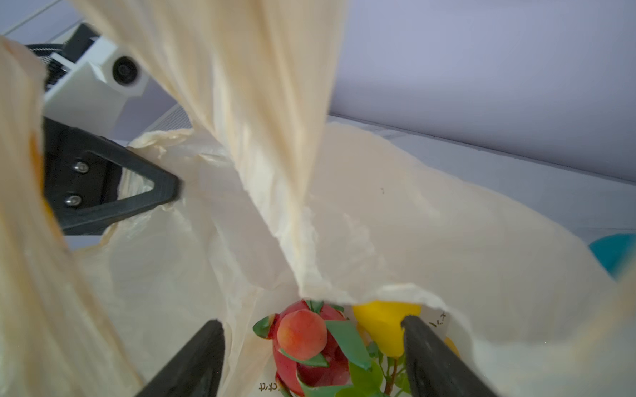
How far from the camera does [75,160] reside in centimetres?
15.2

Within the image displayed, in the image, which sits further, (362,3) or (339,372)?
(362,3)

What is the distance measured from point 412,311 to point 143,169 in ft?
0.801

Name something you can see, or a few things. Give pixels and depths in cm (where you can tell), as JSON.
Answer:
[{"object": "pink dragon fruit", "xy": [328, 356], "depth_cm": 24.0}, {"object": "yellow fruit", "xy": [383, 318]}]

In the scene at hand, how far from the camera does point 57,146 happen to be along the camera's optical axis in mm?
150

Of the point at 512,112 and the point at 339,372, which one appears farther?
the point at 512,112

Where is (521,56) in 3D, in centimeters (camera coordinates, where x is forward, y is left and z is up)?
(29.7, -24.8, 16.3)

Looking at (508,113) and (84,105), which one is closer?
(84,105)

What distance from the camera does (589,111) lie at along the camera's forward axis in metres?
0.289

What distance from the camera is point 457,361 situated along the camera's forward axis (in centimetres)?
7.1

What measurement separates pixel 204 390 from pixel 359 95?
566 millimetres

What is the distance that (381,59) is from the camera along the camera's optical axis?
17.37 inches

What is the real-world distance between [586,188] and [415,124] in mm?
260

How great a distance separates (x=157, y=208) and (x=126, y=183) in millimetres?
27

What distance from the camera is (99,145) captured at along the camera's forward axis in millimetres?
155

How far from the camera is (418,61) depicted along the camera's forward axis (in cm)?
39.5

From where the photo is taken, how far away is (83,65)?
164mm

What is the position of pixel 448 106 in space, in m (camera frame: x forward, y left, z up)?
(0.412, -0.221, 0.147)
